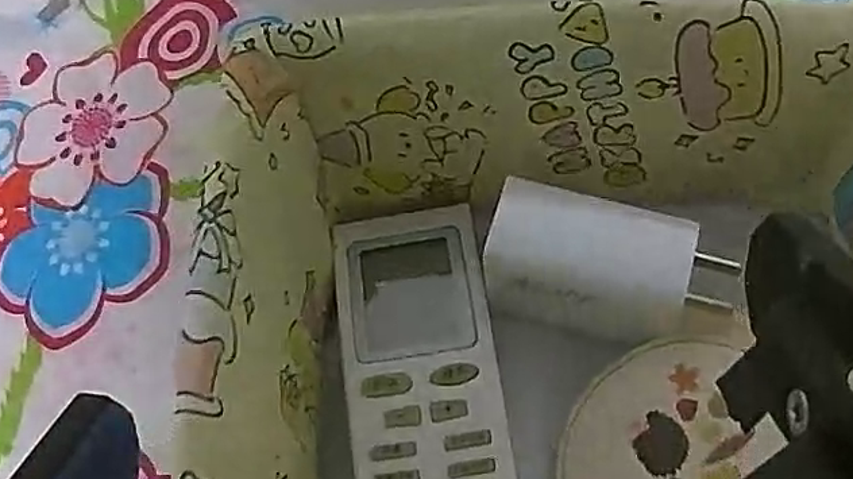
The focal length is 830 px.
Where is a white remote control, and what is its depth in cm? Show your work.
Pixel: (427, 396)
Endpoints: (349, 427), (504, 402)
Apparent size = √((504 − 349)² + (427 − 402)²) = 157 px
Real size ≈ 4.3 cm
Distance = focal length × real size ÷ apparent size = 830 × 4.3 ÷ 157 = 22.7 cm
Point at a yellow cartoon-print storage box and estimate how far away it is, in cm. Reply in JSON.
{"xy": [823, 109], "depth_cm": 23.2}
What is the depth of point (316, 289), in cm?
23.9
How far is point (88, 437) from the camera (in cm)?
9.5
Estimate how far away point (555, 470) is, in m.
0.228
